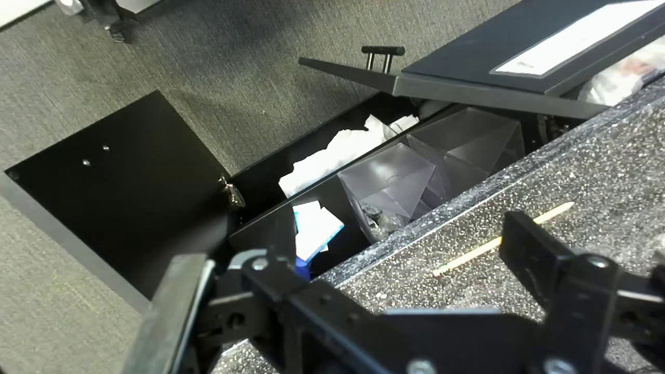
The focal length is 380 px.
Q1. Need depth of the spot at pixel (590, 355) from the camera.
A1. 7.1 cm.

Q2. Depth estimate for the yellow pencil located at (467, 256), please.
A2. 44.9 cm.

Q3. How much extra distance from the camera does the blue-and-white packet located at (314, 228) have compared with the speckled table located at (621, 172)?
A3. 34.3 cm.

